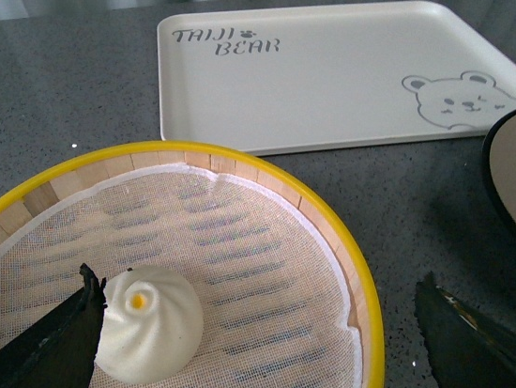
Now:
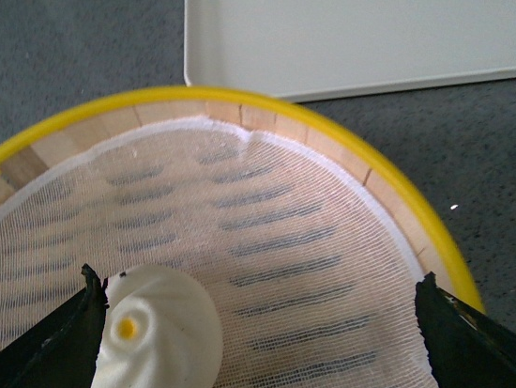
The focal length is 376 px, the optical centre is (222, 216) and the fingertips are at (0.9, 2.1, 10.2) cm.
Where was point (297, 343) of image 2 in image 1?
[257, 321]
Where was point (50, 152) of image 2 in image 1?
[62, 187]
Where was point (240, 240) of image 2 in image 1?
[211, 252]
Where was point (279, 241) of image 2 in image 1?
[240, 252]
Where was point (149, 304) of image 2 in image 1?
[153, 286]
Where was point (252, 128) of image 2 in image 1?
[218, 171]
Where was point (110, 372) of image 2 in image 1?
[125, 332]
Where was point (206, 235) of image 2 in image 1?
[186, 249]
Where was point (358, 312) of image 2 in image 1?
[299, 298]
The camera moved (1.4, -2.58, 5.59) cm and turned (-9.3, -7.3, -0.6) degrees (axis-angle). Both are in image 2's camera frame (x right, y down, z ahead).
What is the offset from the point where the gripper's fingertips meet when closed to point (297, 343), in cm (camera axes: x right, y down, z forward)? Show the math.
Same point in image 1: (257, 321)
Lens distortion: small
Corrected for the turn = (257, 321) rotated by (9.3, 7.3, 0.6) degrees = (304, 259)
Parallax in y = 259 - 343 = -84 px
Pixels from centre = 259 - 216 = 43 px
Depth = (focal length * move down - pixels from centre * move ahead) / parallax = (376 * (-2.58) - 43 * 5.59) / (-84) = (-970.08 - 240.37) / (-84) = -1210.45 / (-84) = 14.4 cm
Right of the camera = (x - centre x) * depth / focal length = (297 - 222) * 14.4 / 376 = 2.9 cm
Down from the camera = (y - centre y) * depth / focal length = (343 - 216) * 14.4 / 376 = 4.9 cm
From the fingertips = (right, down, depth) - fingertips = (2.9, 4.9, 14.4) - (0.9, 2.1, 10.2) = (2.0, 2.8, 4.2) cm
Is that point where the fingertips would close? no
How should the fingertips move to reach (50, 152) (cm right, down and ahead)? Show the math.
Same point in image 1: (62, 187)
Lens distortion: small
Corrected for the turn = (62, 187) rotated by (9.3, 7.3, 0.6) degrees = (113, 126)
Parallax in x = 113 - 50 = 63 px
Pixels from centre = 113 - 222 = -109 px
Depth = (focal length * move right - pixels from centre * move ahead) / parallax = (376 * 1.4 - (-109) * 5.59) / 63 = (526.4 - (-609.31)) / 63 = 1135.71 / 63 = 18.0 cm
Right of the camera = (x - centre x) * depth / focal length = (50 - 222) * 18.0 / 376 = -8.2 cm
Down from the camera = (y - centre y) * depth / focal length = (152 - 216) * 18.0 / 376 = -3.1 cm
From the fingertips = (right, down, depth) - fingertips = (-8.2, -3.1, 18.0) - (0.9, 2.1, 10.2) = (-9.1, -5.2, 7.8) cm
Is that point where the fingertips would close? no
